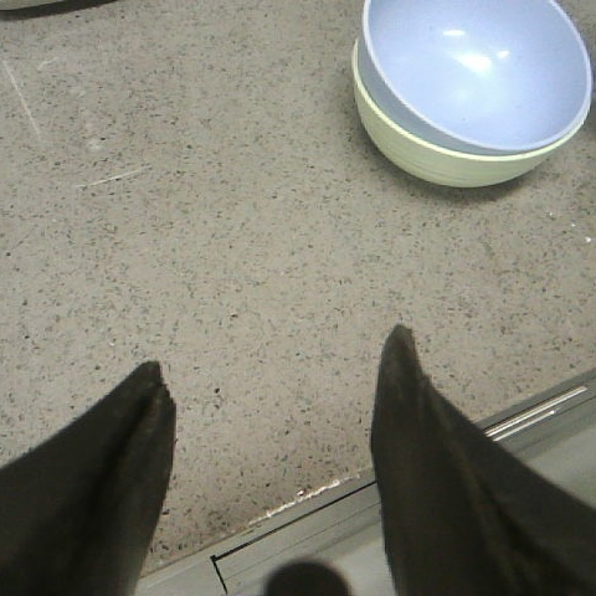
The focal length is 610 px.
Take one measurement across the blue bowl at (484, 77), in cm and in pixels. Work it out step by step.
Physical span ≈ 12.9 cm
Edges: (361, 77), (591, 77)
Span in the image = 591 - 361 = 230 px
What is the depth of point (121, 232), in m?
0.344
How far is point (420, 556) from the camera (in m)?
0.091
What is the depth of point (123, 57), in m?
0.414
